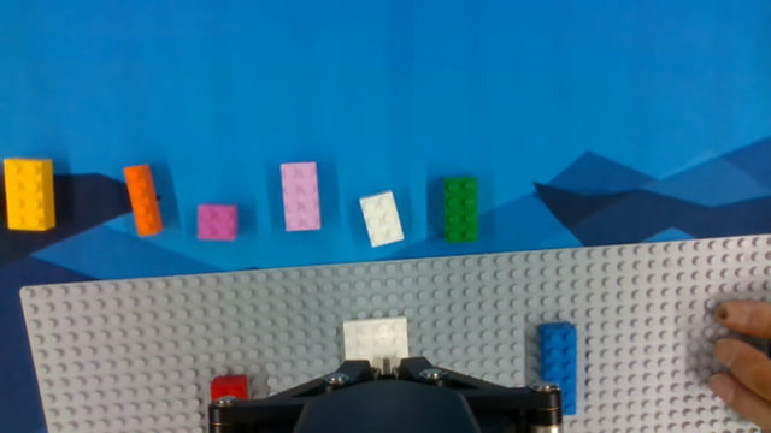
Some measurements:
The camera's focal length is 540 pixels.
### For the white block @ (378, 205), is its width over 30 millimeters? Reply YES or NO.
NO

